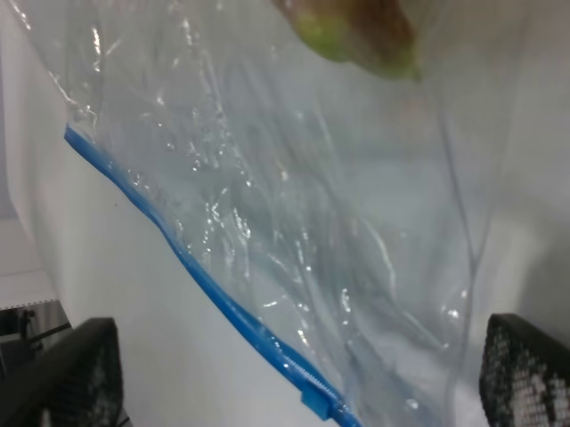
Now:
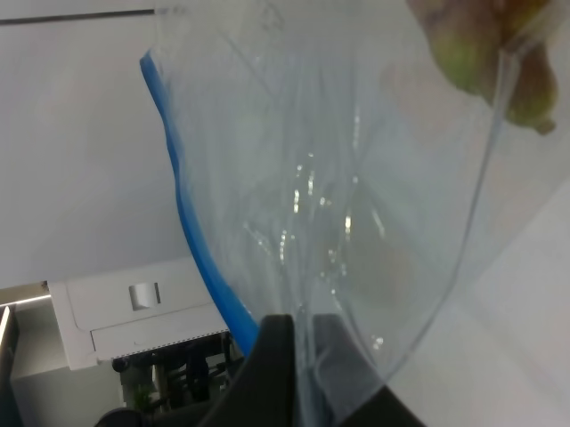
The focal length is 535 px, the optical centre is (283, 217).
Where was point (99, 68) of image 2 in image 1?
out of view
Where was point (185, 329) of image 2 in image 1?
out of view
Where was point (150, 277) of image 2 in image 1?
out of view
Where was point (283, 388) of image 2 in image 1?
on the gripper
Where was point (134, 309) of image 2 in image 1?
out of view
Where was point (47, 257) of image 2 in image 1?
out of view
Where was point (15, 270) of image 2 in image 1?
out of view
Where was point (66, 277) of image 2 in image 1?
out of view
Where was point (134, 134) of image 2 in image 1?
out of view
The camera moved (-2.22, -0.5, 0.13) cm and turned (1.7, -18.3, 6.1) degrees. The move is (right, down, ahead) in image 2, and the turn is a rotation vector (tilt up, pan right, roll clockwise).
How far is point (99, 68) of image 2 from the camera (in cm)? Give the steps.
Match in image 1: out of view, so can't triangulate
Depth ≈ 62.0 cm
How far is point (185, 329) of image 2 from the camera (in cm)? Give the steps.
Match in image 1: out of view, so can't triangulate
Depth ≈ 162.3 cm
